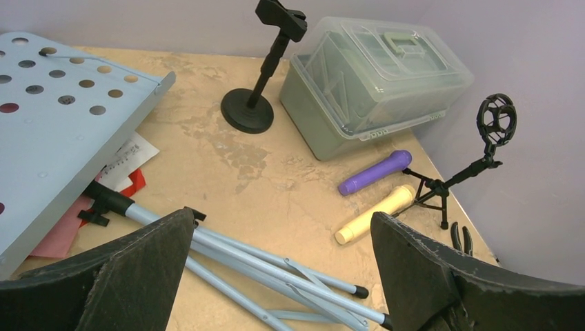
What's the range from the camera to the tripod holder at [455, 179]? Measure in centimetres. Just the number.
59.1
Is the camera more than 30 centimeters away from the sheet music at [127, 155]?
Yes
At what distance from the camera does pixel [372, 284] appear? Measure in centimetres. Just the number.
53.1
Please give distance of the tripod holder at [455, 179] from the sheet music at [127, 155]. Measure in centimetres. Just the number.
59.2
